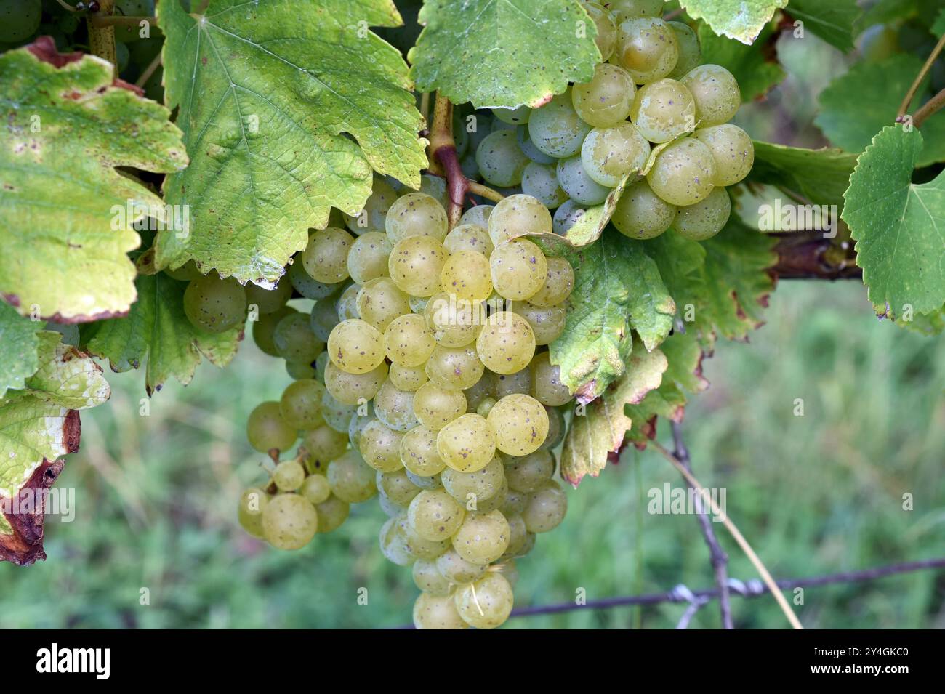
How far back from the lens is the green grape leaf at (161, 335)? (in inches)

13.6 in

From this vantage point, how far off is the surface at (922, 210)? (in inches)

13.2 in

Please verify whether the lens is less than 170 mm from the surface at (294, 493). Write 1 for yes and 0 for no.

0

